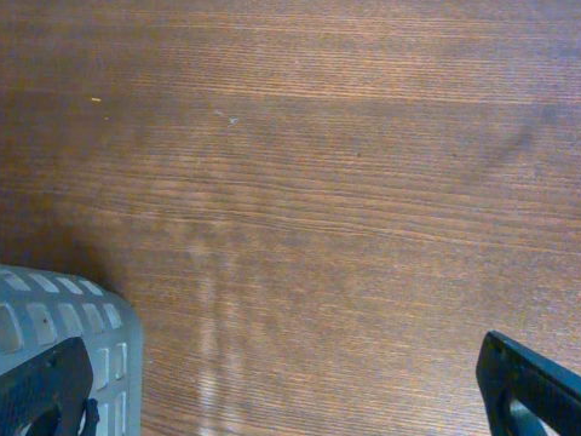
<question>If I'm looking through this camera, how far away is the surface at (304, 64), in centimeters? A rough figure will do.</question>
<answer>32 centimeters</answer>
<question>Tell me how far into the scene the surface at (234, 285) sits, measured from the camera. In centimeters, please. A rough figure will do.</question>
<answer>30 centimeters</answer>
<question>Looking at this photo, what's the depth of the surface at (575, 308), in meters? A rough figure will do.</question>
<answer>0.26 meters</answer>
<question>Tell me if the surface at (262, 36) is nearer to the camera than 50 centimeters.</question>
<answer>Yes</answer>
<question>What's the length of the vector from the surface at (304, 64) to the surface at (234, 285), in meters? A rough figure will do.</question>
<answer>0.18 meters</answer>
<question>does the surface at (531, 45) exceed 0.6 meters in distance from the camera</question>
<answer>No</answer>
